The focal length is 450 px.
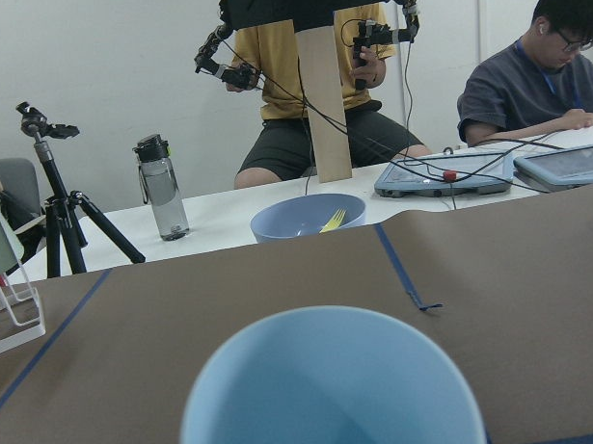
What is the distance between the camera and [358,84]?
4.635 feet

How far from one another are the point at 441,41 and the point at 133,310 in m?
2.295

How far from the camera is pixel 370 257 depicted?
0.554 metres

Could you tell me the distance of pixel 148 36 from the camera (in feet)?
7.365

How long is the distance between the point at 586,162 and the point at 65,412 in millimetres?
1032

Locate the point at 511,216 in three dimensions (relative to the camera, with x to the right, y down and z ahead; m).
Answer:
(0.284, -0.008, 0.593)

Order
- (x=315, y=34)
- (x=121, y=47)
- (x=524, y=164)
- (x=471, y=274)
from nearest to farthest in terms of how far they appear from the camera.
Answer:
(x=471, y=274) < (x=524, y=164) < (x=315, y=34) < (x=121, y=47)

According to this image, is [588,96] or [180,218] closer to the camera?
[180,218]

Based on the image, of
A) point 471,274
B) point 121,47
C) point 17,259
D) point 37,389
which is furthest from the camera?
point 121,47

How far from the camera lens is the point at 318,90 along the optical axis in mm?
1160

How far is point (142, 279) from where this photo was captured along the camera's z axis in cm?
61.1

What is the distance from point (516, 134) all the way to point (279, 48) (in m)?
0.843

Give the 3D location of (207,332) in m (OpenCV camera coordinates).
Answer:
(-0.092, 0.115, 0.464)

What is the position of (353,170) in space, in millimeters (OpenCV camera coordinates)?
(165, -148, 1299)

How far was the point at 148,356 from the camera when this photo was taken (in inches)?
17.39

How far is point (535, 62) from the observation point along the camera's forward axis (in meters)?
1.483

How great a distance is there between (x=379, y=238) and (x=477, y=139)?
1.050 m

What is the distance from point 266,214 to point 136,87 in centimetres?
184.8

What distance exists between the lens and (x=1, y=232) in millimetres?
525

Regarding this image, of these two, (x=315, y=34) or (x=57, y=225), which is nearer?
(x=57, y=225)

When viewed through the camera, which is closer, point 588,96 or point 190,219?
point 190,219

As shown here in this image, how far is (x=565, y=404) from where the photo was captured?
304 mm

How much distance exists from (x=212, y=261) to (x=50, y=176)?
366mm
